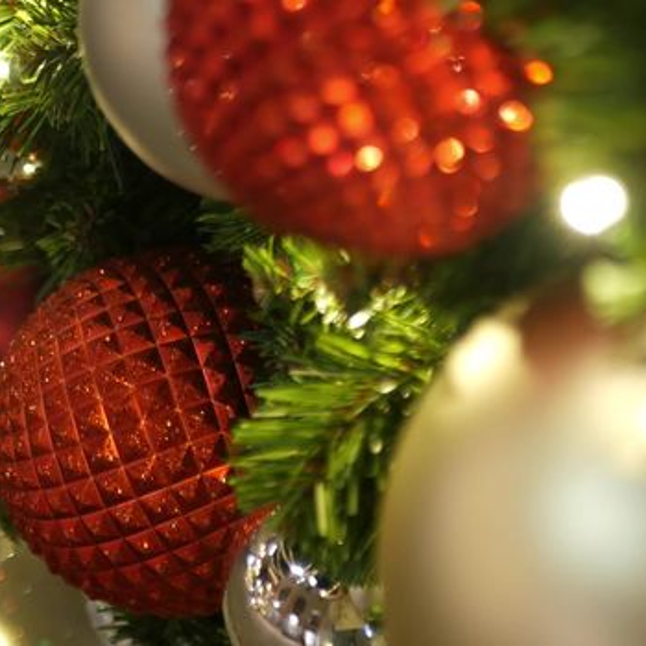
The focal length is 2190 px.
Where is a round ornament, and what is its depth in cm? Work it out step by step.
Pixel: (130, 432)
Endpoints: (122, 606), (137, 259)
Size in pixels = sqrt((137 - 122)**2 + (606 - 259)**2) = 347 px
Physical size ~ 8.4 cm
Depth = focal length * physical size / size in pixels = 2190 * 8.4 / 347 = 53.0 cm
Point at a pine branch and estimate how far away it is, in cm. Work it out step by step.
Pixel: (329, 403)
Endpoints: (322, 569), (336, 255)
Size in pixels = sqrt((336 - 322)**2 + (569 - 255)**2) = 314 px
Physical size ~ 6.5 cm
Depth = focal length * physical size / size in pixels = 2190 * 6.5 / 314 = 45.3 cm
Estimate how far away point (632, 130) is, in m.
0.34
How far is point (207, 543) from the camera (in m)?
0.53
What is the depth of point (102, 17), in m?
0.46
